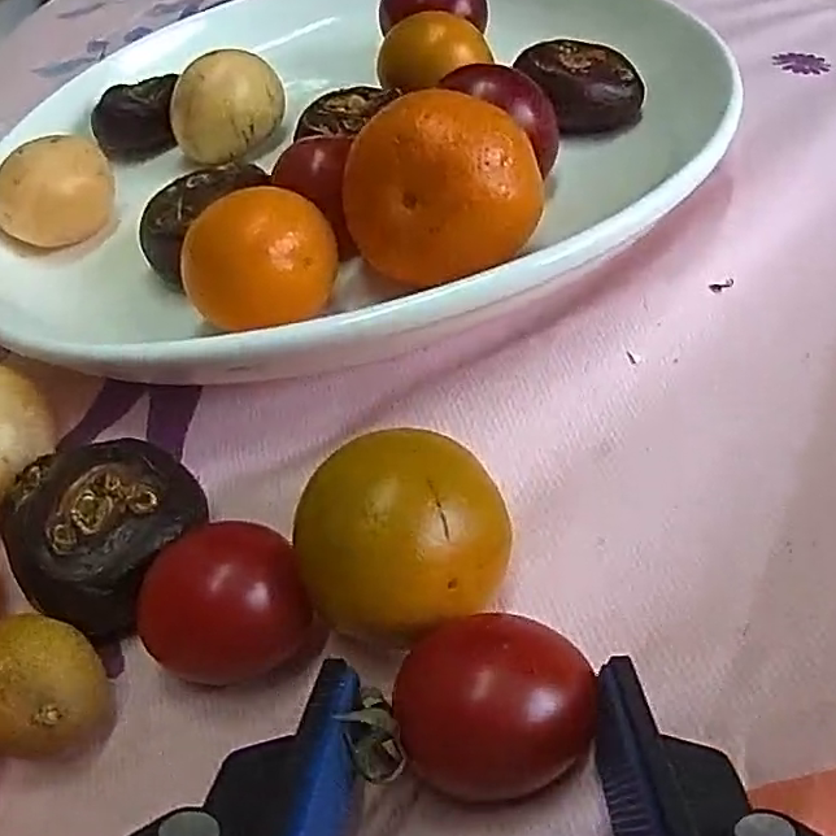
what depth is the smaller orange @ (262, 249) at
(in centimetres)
16.8 cm

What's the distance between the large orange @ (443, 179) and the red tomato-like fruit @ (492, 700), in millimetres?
109 mm

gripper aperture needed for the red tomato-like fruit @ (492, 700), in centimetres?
2.9 cm

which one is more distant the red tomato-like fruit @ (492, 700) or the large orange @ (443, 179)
the large orange

